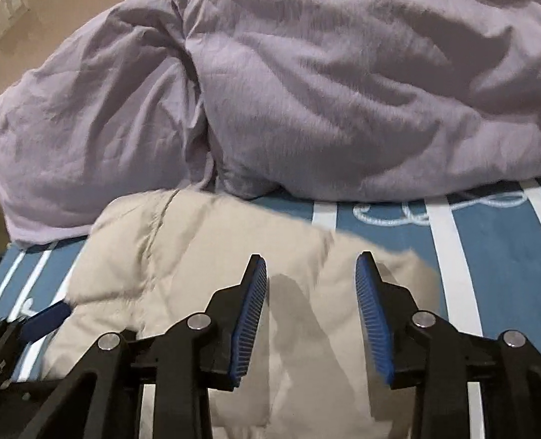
quick q: the spot at pixel [88, 288] under 0.08 m from the cam? Format: JSON

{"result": false}

Of the two, the jacket seen at [192, 260] and the spot at pixel [284, 99], which is closest to the camera? Format: JSON

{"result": "jacket seen at [192, 260]"}

I'd like to know the distance between the spot at pixel [301, 49] and the jacket seen at [192, 260]. Report lengths in m. Format: JSON

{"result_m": 0.217}

What's the camera depth reading for the spot at pixel [301, 49] (m)? Format: JSON

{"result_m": 0.261}

How far off is the spot at pixel [340, 27] from whoever took this picture (m)? Format: JSON

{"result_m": 0.233}

What's the as-the-crow-flies distance from the spot at pixel [441, 67] to the spot at pixel [88, 288] (m)? Format: JSON

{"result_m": 0.362}

Is the spot at pixel [286, 43] more distant from the camera than 0.6 m? Format: JSON

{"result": false}

Is the spot at pixel [413, 115] more than 0.1 m from where the picture was taken? Format: JSON

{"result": true}

